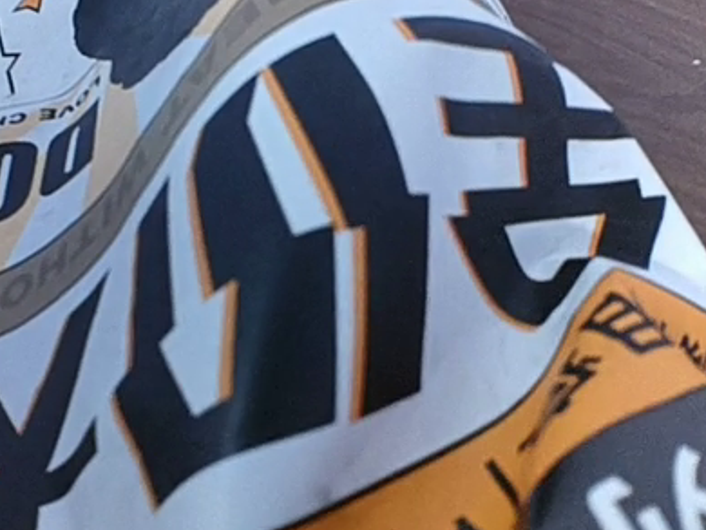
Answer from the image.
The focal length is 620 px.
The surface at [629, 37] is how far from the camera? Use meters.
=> 0.264 meters
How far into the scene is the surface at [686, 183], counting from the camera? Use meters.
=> 0.227 meters
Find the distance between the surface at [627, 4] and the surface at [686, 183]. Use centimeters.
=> 10.9 centimeters
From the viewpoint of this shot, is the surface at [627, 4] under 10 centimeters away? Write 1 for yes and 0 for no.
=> 0
